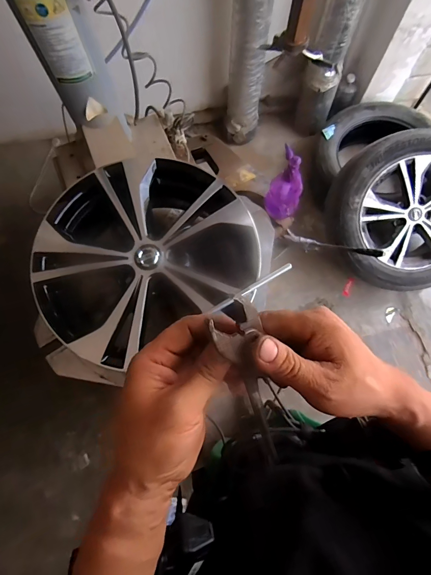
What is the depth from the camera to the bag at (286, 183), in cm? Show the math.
Edges: (299, 156), (273, 220)
Physical size across the line of sight ≈ 23.9 cm
Size in the image = √((299 − 273)² + (220 − 156)²) = 69 px
Focal length ≈ 320 px
Depth = focal length × physical size ÷ size in the image = 320 × 23.9 ÷ 69 = 110.8 cm
